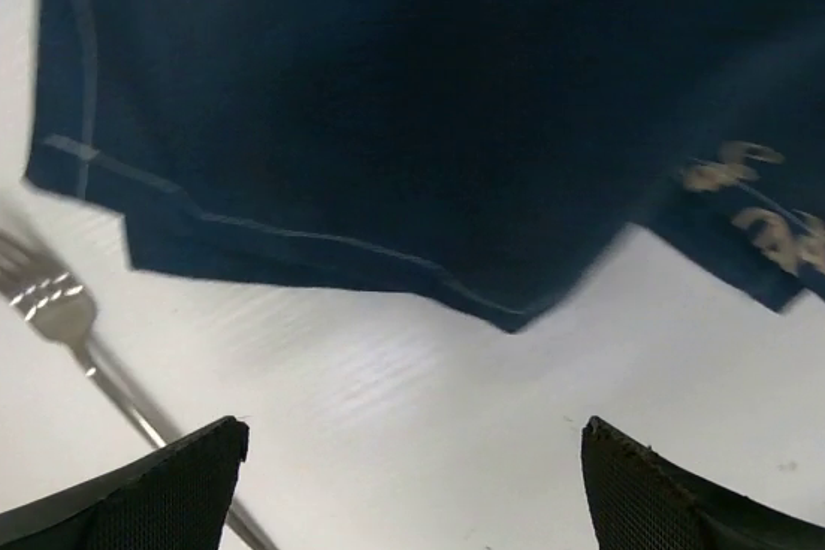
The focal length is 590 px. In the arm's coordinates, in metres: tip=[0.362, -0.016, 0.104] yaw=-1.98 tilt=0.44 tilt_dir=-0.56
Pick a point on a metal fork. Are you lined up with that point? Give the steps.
Metal fork: at (24, 272)
Spot straight below the gripper: (402, 300)
Offset right in the image ~ -0.141 m
Offset up in the image ~ 0.015 m
Image right, in the arm's axes = (cos(yaw), sin(yaw)) = (cos(-1.98), sin(-1.98)) = (-0.398, -0.917)
Image up, in the arm's axes = (-sin(yaw), cos(yaw)) = (0.917, -0.398)
Move = offset right * image right + offset up * image up = -0.141 * (-0.398, -0.917) + 0.015 * (0.917, -0.398) = (0.070, 0.123) m
New position = tip + move = (0.362, -0.016) + (0.070, 0.123) = (0.432, 0.107) m
Distance to move = sqrt(0.070**2 + 0.123**2) = 0.142 m
Lined up (within 0.02 m)? 0.142 >= 0.02, so no
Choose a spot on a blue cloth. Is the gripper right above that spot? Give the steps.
Blue cloth: at (250, 108)
Spot straight below the gripper: (402, 300)
Offset right in the image ~ -0.049 m
Offset up in the image ~ 0.071 m
Image right, in the arm's axes = (cos(yaw), sin(yaw)) = (cos(-1.98), sin(-1.98)) = (-0.398, -0.917)
Image up, in the arm's axes = (-sin(yaw), cos(yaw)) = (0.917, -0.398)
Move = offset right * image right + offset up * image up = -0.049 * (-0.398, -0.917) + 0.071 * (0.917, -0.398) = (0.085, 0.017) m
New position = tip + move = (0.362, -0.016) + (0.085, 0.017) = (0.447, 0.001) m
Distance to move = sqrt(0.085**2 + 0.017**2) = 0.087 m
Lined up (within 0.02 m)? 0.087 >= 0.02, so no
